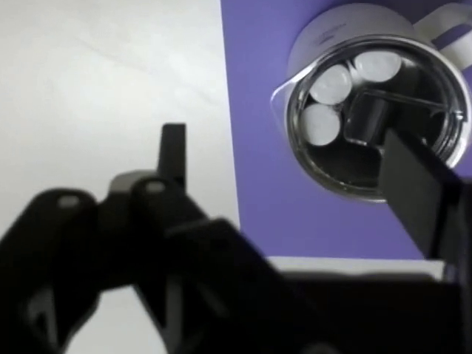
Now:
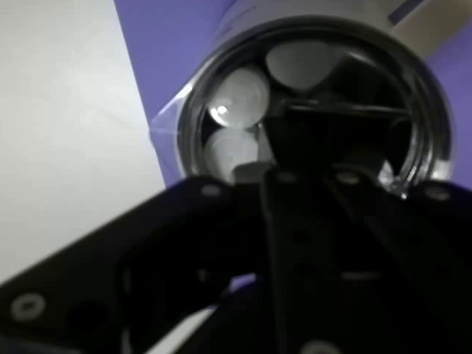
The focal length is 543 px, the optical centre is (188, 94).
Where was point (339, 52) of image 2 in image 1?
[404, 61]
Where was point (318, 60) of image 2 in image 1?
[389, 65]
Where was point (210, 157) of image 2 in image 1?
[303, 123]
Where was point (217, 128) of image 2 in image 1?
[312, 104]
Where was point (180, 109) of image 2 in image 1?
[292, 89]
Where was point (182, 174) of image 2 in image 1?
[285, 134]
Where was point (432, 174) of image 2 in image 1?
[455, 148]
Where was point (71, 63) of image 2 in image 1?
[177, 50]
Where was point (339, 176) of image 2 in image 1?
on the gripper
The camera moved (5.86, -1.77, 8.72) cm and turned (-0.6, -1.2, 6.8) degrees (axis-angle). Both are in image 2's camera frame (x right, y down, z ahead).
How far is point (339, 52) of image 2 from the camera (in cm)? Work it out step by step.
Match in image 1: (404, 61)
Lens distortion: small
With the camera's turn undone = (404, 61) rotated by (0.6, 1.2, -6.8) degrees = (412, 29)
Disparity in x = 412 - 339 = 73 px
Pixels from centre = 412 - 188 = 224 px
Depth = (focal length · move right - pixels from centre · move ahead) / disparity = (543 · 5.86 - 224 · 8.72) / 73 = (3181.98 - 1953.28) / 73 = 1228.7 / 73 = 16.8 cm
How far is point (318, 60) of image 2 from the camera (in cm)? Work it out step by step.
Match in image 1: (389, 65)
Lens distortion: small
With the camera's turn undone = (389, 65) rotated by (0.6, 1.2, -6.8) degrees = (397, 35)
Disparity in x = 397 - 318 = 79 px
Pixels from centre = 397 - 188 = 209 px
Depth = (focal length · move right - pixels from centre · move ahead) / disparity = (543 · 5.86 - 209 · 8.72) / 79 = (3181.98 - 1822.48) / 79 = 1359.5 / 79 = 17.2 cm
